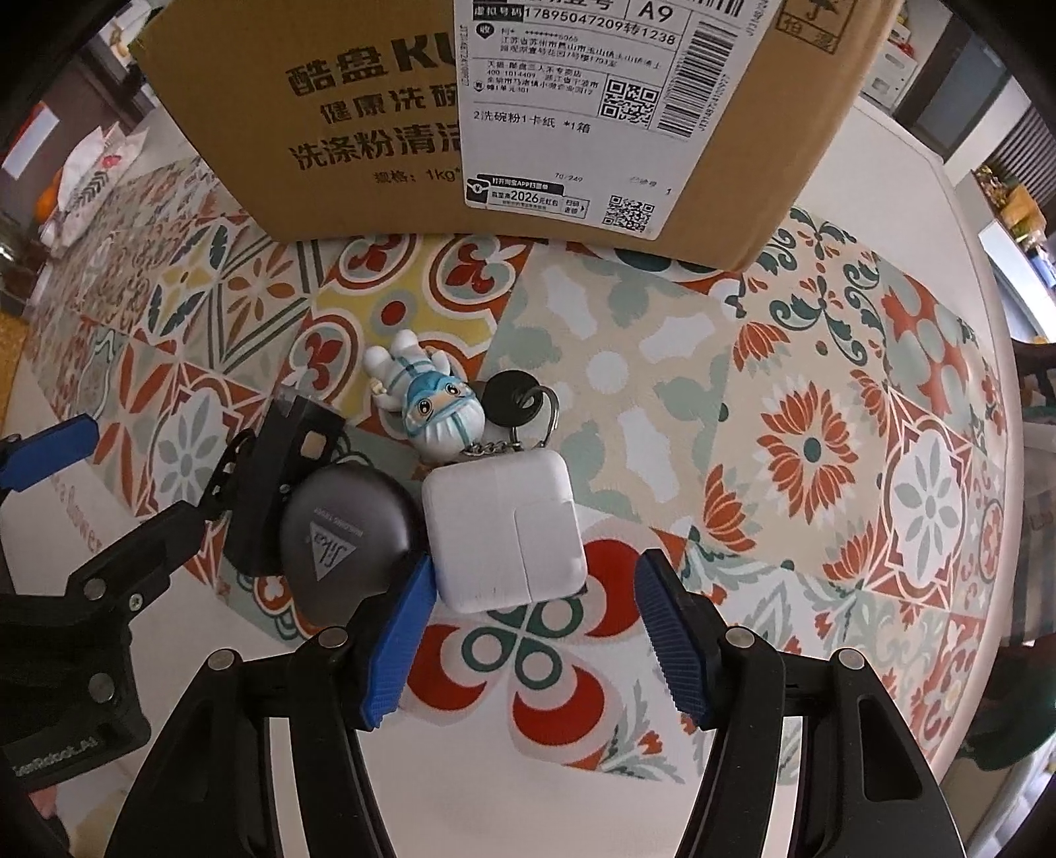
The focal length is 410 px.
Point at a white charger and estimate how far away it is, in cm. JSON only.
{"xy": [500, 517], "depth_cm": 11.3}
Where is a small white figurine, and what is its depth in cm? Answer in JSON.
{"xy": [412, 383], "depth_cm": 12.5}
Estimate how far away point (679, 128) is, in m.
0.083
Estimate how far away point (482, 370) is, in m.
0.150
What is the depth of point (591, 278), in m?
0.155
